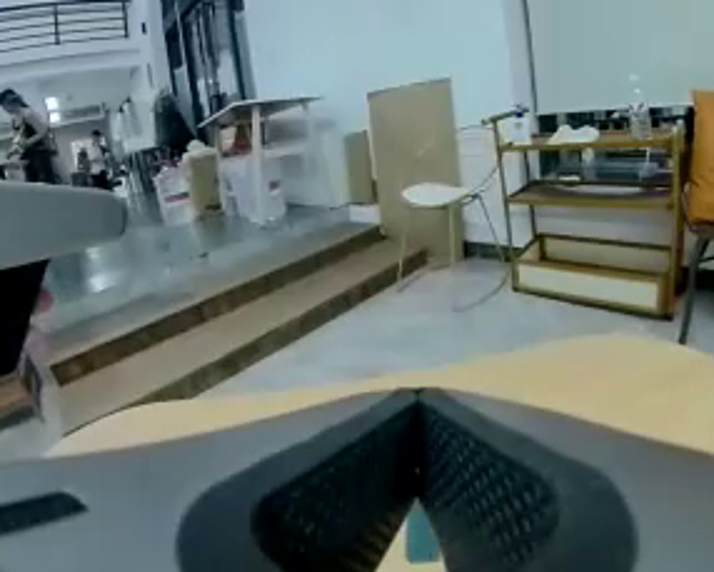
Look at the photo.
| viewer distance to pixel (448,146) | 1.8 meters |
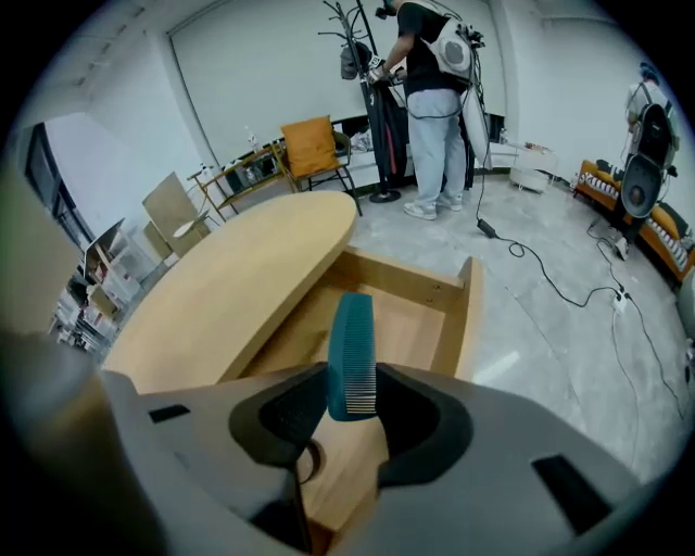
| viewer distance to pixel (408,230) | 1.0 meters |
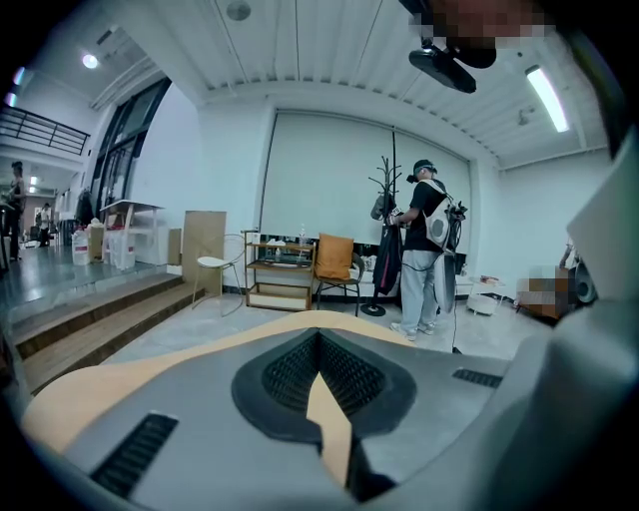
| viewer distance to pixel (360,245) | 1.9 meters |
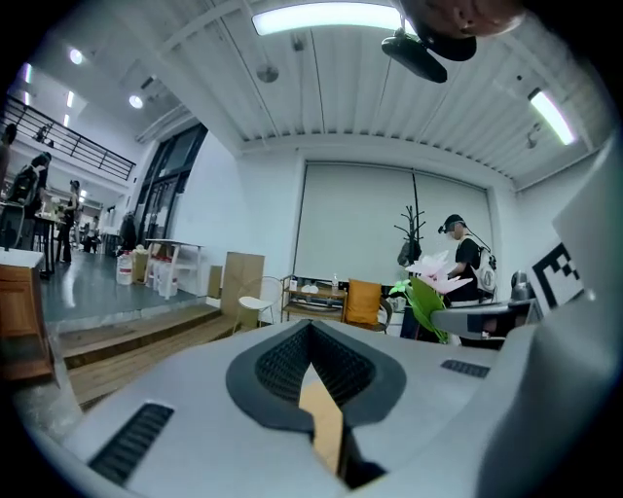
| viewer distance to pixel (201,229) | 2.1 meters |
